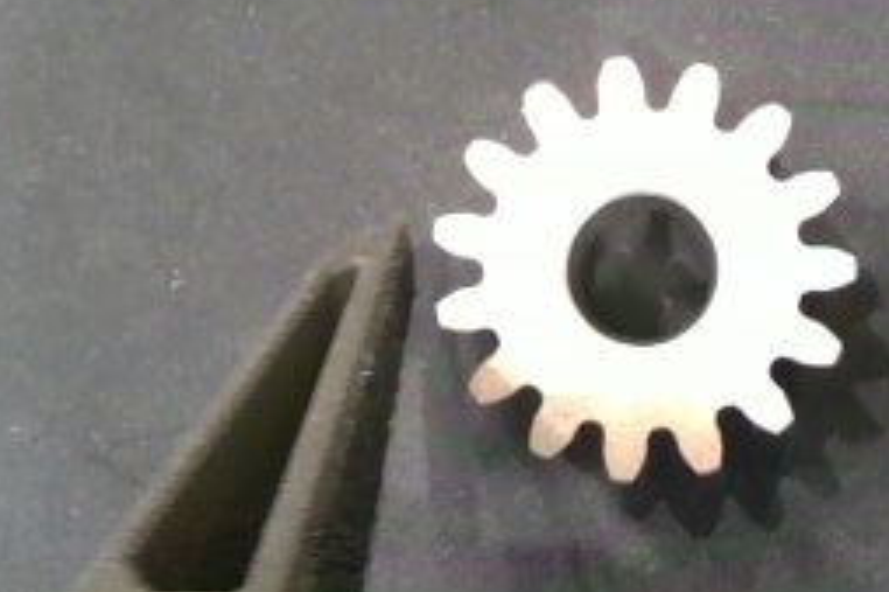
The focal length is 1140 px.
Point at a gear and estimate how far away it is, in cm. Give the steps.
Location: (642, 383)
Edge pixels: (530, 154), (793, 417)
Apparent size = sqrt((793 - 530)^2 + (417 - 154)^2) = 372 px
Real size: about 3.6 cm
Depth = focal length * real size / apparent size = 1140 * 3.6 / 372 = 11.0 cm
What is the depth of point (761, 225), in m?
0.11
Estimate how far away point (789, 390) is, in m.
0.14
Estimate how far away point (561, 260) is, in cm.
11.1
